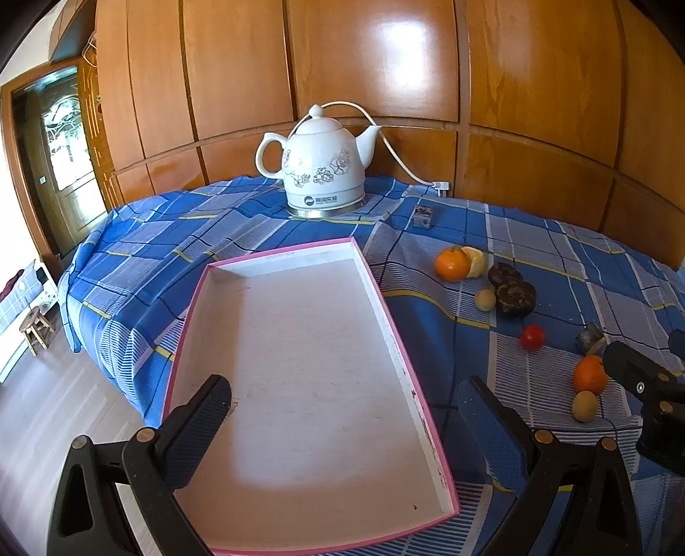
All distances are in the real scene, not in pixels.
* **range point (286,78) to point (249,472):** 28.6 inches.
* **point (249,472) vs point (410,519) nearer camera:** Point (410,519).
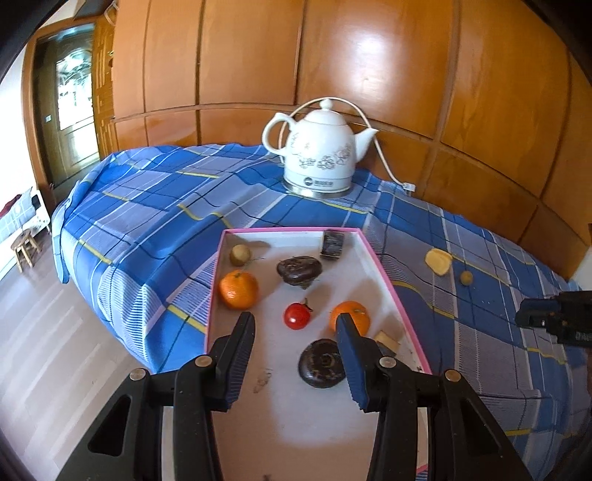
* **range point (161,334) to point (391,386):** 9.0 inches.
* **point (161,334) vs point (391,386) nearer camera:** Point (391,386).
